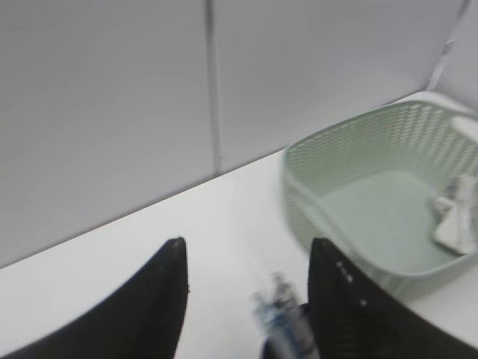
Before grasping the waste paper at x=455, y=217, should you move the gripper right?
yep

On which side, left or right, of the fingers is the basket at x=336, y=180?
right

How far must I push the gripper forward so the fingertips line up with the basket at x=336, y=180? Don't use digits.
twenty-eight centimetres

